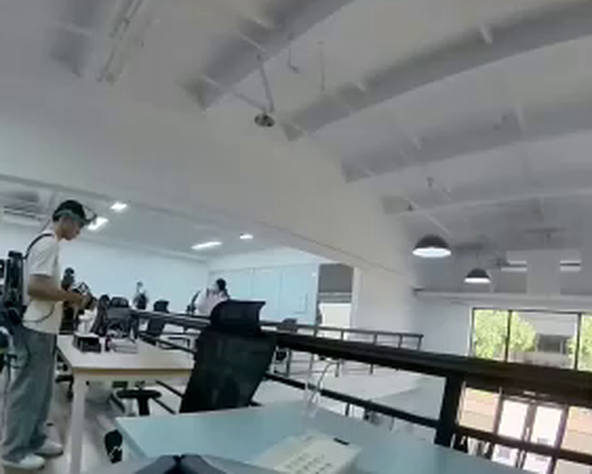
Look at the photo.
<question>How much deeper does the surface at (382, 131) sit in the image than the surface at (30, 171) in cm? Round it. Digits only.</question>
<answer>241</answer>
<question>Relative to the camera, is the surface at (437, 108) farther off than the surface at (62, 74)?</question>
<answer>Yep.</answer>
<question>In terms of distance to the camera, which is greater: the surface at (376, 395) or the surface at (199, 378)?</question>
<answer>surface at (376, 395)</answer>
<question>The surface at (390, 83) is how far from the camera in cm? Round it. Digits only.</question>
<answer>387</answer>
